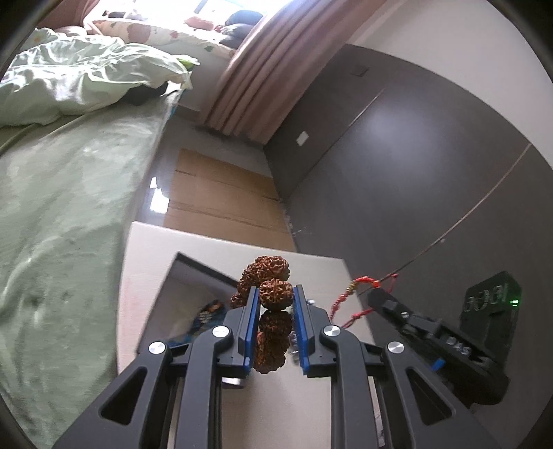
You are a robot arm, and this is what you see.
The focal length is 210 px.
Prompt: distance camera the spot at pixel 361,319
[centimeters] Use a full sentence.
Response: The distance between the lens and the spot at pixel 361,319 is 40.6 centimeters.

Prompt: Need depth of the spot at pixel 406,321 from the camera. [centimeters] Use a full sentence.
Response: Seen from the camera, the spot at pixel 406,321 lies at a depth of 13.9 centimeters.

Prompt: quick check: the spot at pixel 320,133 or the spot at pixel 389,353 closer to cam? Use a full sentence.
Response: Between the spot at pixel 320,133 and the spot at pixel 389,353, the one closer to the camera is the spot at pixel 389,353.

